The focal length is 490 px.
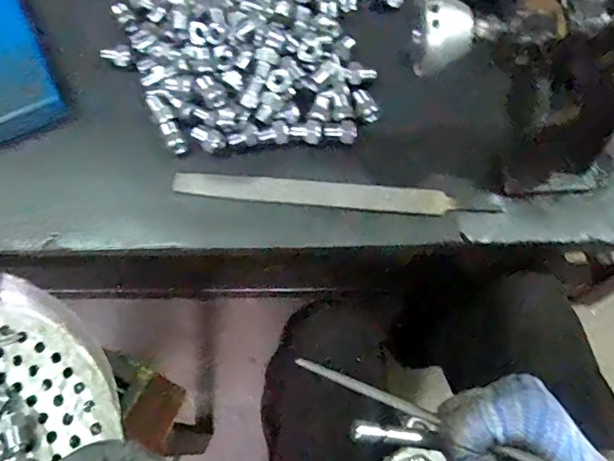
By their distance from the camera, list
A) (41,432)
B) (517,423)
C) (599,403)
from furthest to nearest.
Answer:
(599,403) → (41,432) → (517,423)

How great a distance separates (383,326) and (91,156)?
1.266ft

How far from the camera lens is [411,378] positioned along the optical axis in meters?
0.607

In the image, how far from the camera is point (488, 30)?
0.325 m

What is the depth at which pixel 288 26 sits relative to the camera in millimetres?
503

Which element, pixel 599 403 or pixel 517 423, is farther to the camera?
pixel 599 403

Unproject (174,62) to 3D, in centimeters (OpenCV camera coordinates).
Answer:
(-13.2, -16.8, 49.3)

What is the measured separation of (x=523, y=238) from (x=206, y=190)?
0.297 metres

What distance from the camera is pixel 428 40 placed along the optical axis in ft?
1.025

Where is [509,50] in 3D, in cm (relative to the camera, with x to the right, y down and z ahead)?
(17.8, -15.8, 43.5)

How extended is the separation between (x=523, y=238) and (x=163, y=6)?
44.5 cm

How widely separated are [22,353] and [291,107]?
0.345m

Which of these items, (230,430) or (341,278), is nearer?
(341,278)

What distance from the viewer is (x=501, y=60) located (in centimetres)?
44.3

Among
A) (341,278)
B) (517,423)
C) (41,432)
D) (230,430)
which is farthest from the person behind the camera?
(230,430)

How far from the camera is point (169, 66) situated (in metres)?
0.496

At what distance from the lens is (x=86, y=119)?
0.508 meters

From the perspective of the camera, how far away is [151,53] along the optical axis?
0.499 metres

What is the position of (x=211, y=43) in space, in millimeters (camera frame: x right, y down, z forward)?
(-98, -191, 503)

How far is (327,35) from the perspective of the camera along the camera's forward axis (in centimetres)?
51.4

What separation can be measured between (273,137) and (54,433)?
0.330 metres

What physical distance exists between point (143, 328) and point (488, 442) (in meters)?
0.817

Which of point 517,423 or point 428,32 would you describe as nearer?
point 517,423
